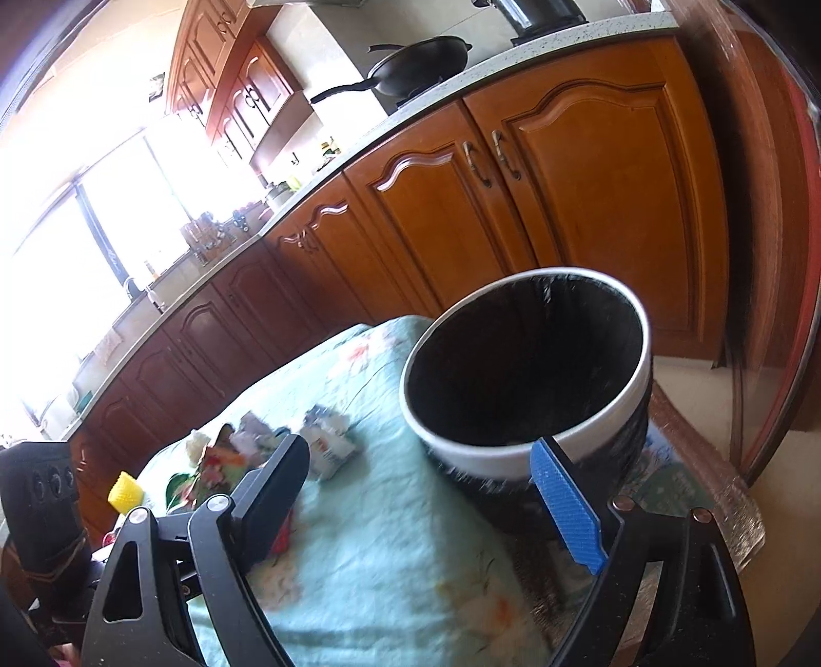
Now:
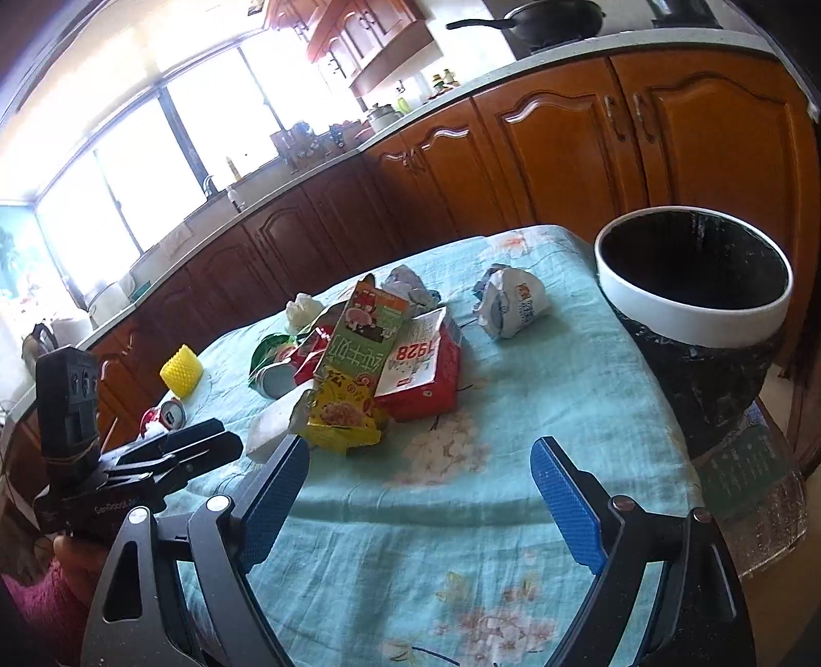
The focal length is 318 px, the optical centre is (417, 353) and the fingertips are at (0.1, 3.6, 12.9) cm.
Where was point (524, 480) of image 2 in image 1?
[319, 615]
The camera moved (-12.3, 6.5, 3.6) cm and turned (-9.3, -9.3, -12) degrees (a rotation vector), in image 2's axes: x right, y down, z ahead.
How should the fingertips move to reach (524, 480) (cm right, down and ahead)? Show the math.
In image 1: (319, 615)
Lens distortion: too large to triangulate
Estimated depth ≈ 14.6 cm
Right of the camera ≈ 5.4 cm
Down from the camera ≈ 6.5 cm
From the fingertips = (right, down, depth) - fingertips = (5.4, 6.5, 14.6) - (0.1, 3.6, 12.9) = (5.3, 2.9, 1.7) cm
Between the fingers? no
